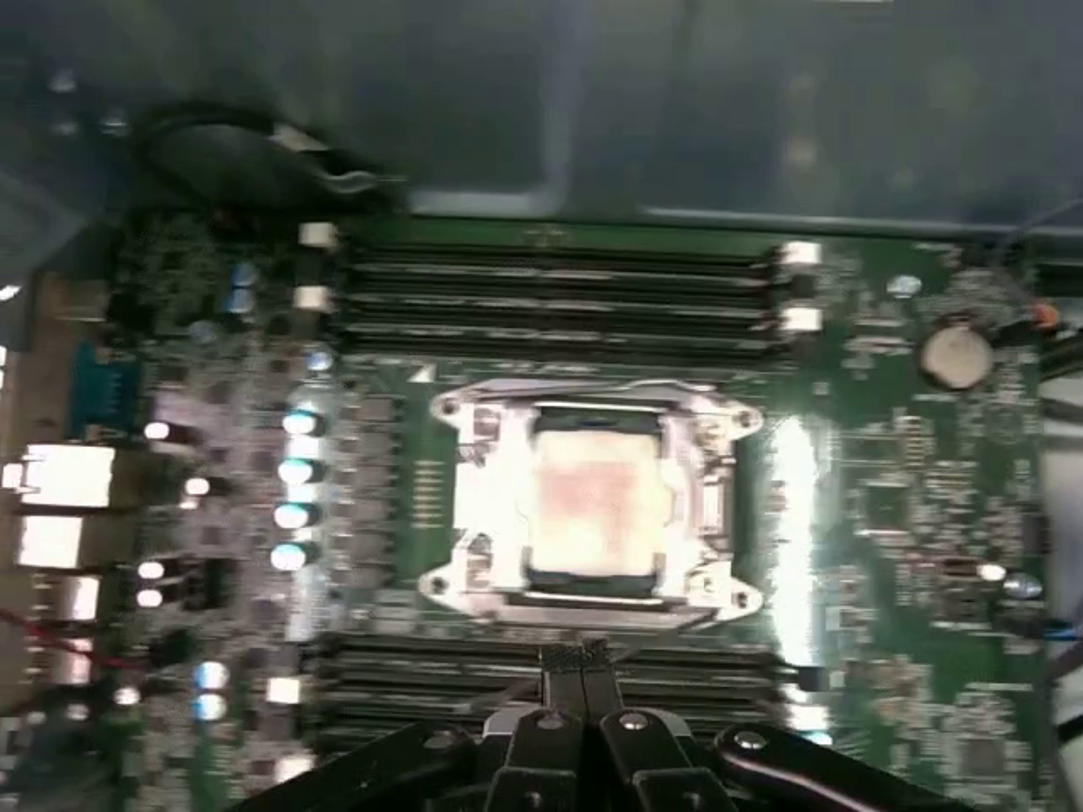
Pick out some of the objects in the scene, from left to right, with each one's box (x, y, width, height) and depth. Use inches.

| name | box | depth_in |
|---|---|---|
| green computer motherboard | [73, 215, 976, 595] | 8.3 |
| black cable | [130, 102, 259, 106] | 7.9 |
| black RAM slot | [318, 656, 455, 36] | 8.0 |
| black RAM slot | [318, 678, 459, 38] | 7.9 |
| black RAM slot | [320, 670, 455, 34] | 7.9 |
| black RAM slot | [322, 634, 453, 38] | 8.1 |
| black RAM slot | [337, 293, 438, 37] | 8.4 |
| black RAM slot | [338, 333, 439, 36] | 8.5 |
| black RAM slot | [338, 276, 432, 42] | 8.5 |
| black RAM slot | [344, 303, 406, 37] | 8.4 |
| black RAM slot | [344, 266, 426, 37] | 8.5 |
| black RAM slot | [355, 245, 417, 32] | 8.5 |
| silver CPU processor | [420, 379, 343, 252] | 8.0 |
| black cable | [988, 196, 95, 115] | 8.5 |
| black cable | [1039, 355, 44, 27] | 8.9 |
| black cable | [1041, 398, 42, 27] | 8.9 |

